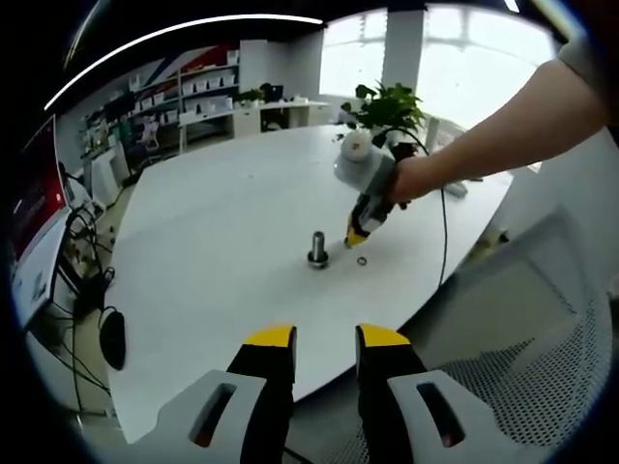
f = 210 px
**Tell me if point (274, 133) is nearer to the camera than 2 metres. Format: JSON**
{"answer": true}

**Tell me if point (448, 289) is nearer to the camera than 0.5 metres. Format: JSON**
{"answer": true}

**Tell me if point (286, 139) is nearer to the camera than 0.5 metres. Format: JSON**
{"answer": false}

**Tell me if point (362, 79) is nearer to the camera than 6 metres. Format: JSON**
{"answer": true}

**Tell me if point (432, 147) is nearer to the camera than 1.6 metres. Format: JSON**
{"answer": true}

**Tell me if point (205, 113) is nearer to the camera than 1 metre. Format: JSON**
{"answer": false}

